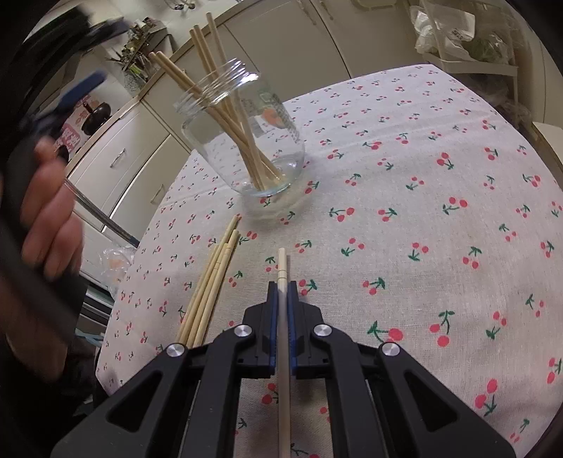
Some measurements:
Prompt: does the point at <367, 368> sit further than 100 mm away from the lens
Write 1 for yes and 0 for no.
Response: 0

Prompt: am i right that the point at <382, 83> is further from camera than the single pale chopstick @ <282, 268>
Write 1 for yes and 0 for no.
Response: 1

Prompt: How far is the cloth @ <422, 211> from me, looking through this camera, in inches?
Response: The camera is 4.5 in from the cloth @ <422, 211>.

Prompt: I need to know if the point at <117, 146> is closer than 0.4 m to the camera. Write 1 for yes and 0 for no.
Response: 0

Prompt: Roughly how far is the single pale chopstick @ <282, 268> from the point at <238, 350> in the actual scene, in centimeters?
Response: About 7.5 cm apart.

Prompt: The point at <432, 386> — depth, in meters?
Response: The camera is 0.042 m from the point at <432, 386>.

